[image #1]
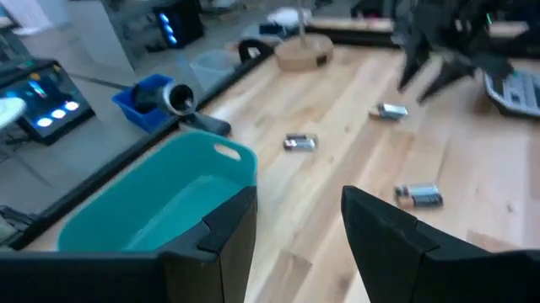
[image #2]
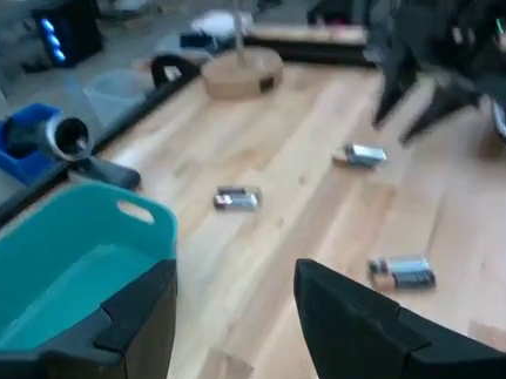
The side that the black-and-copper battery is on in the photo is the right.
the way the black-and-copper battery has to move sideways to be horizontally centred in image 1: left.
